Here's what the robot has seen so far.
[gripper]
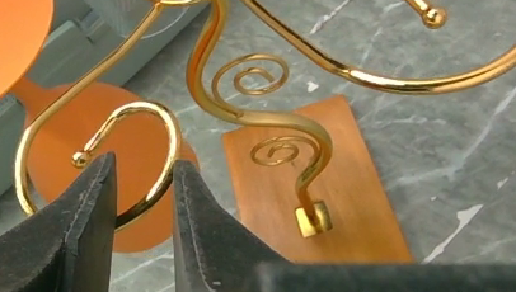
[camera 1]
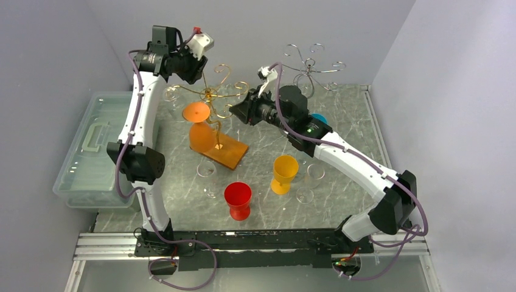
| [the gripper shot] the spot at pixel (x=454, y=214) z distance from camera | 467 mm. |
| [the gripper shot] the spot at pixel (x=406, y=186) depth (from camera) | 485 mm. |
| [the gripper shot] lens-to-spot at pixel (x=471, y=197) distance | 470 mm. |
